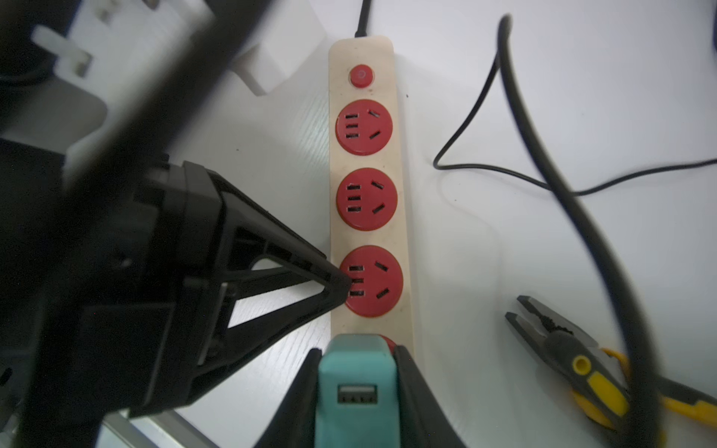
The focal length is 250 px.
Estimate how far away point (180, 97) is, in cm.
6.7
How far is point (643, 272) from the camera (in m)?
0.16
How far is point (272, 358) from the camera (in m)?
0.17
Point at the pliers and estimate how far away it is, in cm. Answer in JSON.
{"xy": [593, 367], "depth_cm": 11.7}
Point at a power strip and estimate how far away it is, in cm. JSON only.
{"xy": [369, 240], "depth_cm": 14.8}
